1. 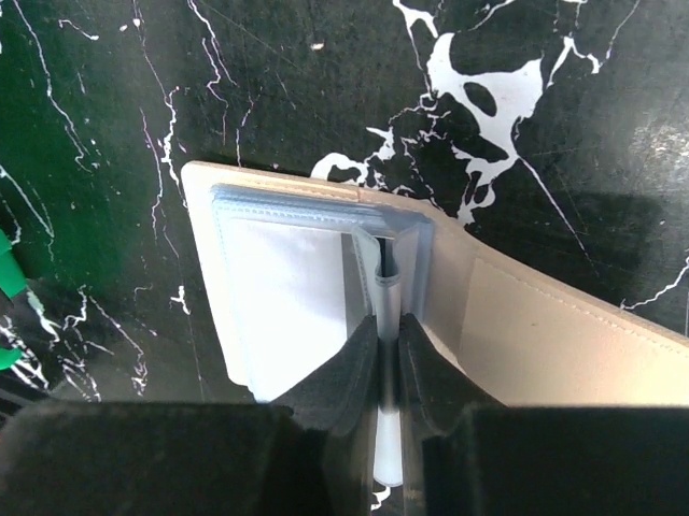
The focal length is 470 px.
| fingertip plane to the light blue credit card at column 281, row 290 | 0.013 m. |
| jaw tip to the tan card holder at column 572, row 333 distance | 0.055 m. |
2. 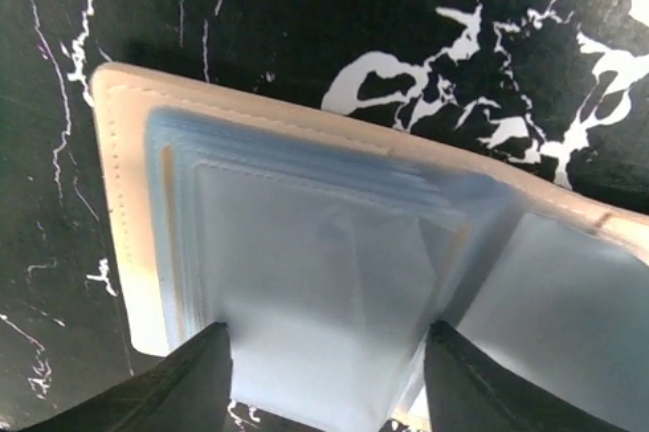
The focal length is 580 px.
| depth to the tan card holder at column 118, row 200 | 0.137 m. |
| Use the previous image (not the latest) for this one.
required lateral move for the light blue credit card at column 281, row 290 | Left. |
